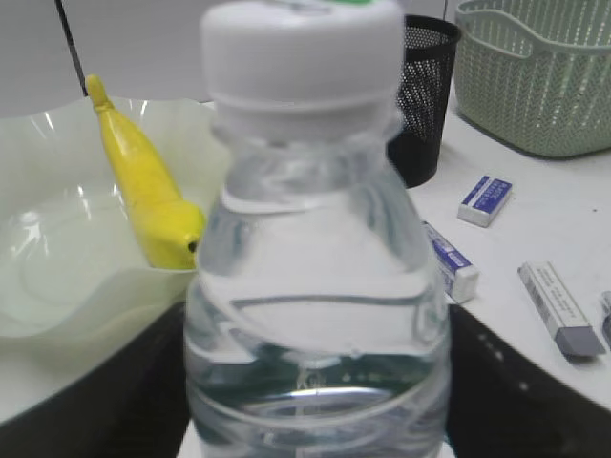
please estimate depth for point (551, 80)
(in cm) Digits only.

32.1

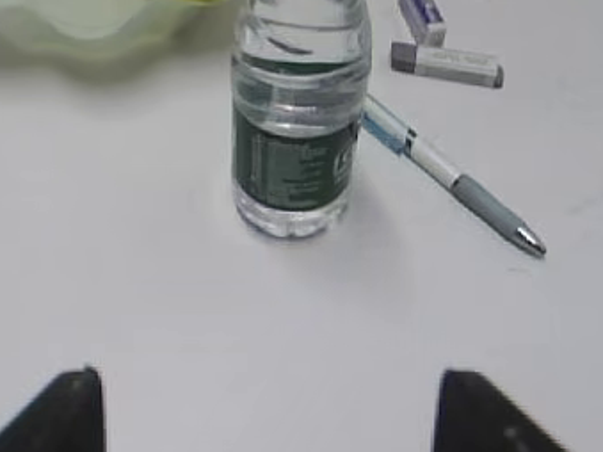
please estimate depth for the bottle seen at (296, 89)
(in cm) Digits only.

34.1

